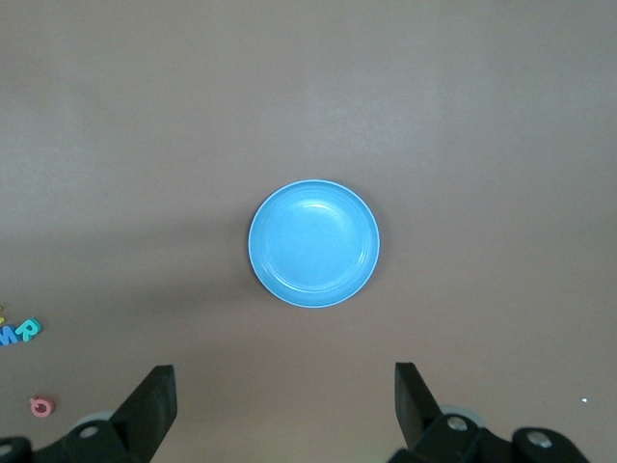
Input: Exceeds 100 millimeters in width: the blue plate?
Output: Yes.
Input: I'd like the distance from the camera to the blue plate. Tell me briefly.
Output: In this image, the depth of the blue plate is roughly 580 millimeters.
